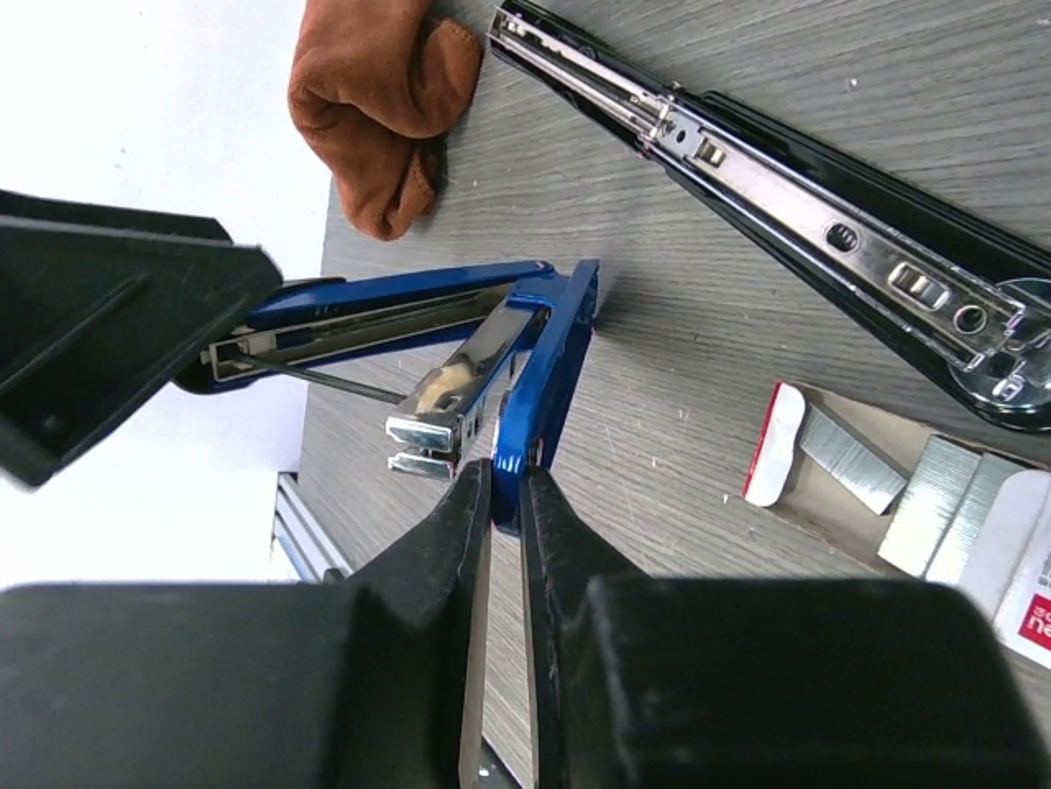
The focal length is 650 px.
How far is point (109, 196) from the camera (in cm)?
55.6
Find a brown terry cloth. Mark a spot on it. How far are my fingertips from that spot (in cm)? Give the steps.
Where the fingertips would meet: at (507, 479), depth ≈ 14.9 cm
Brown terry cloth: at (385, 74), depth ≈ 34.8 cm
Ahead = object depth − fingertip depth = 34.8 − 14.9 = 19.9 cm
Right of the fingertips ≈ -6.9 cm
Down from the fingertips ≈ -19.5 cm
Straight-line distance = √(ahead² + right² + down²) = √(19.9² + (-6.9)² + (-19.5)²) = 28.7 cm
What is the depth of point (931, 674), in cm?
3.1
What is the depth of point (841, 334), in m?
0.184
